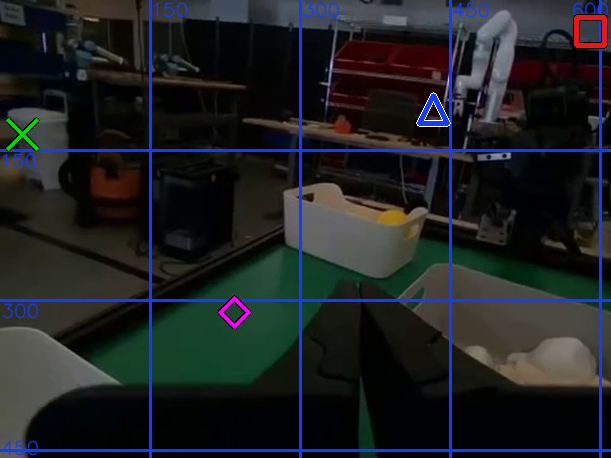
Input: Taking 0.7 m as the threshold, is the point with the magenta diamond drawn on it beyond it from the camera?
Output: no
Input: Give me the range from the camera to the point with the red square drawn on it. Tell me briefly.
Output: Around 3.27 m.
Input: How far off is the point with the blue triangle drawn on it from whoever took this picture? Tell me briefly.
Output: Depth: 3.35 m.
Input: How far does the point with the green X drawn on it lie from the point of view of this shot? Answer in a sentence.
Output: I'd say 3.22 m.
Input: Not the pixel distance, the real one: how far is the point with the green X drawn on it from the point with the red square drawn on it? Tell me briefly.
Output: About 4.60 m.
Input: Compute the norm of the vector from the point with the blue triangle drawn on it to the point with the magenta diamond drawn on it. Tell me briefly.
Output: Around 3.28 m, point to point.
